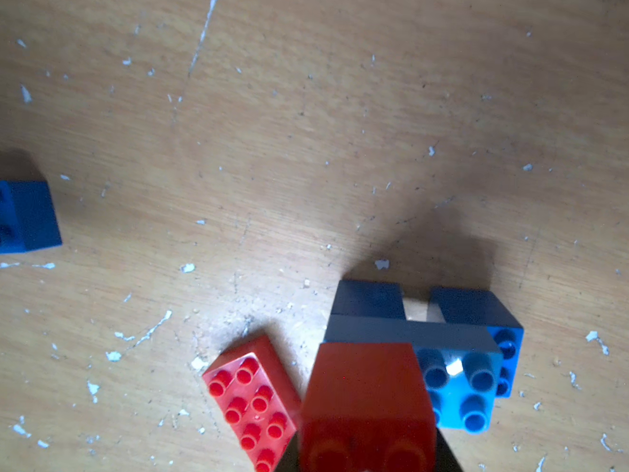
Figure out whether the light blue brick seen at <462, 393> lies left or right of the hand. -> right
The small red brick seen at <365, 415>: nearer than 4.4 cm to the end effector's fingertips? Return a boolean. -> true
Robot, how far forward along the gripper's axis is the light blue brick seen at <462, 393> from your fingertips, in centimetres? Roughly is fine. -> 2 cm
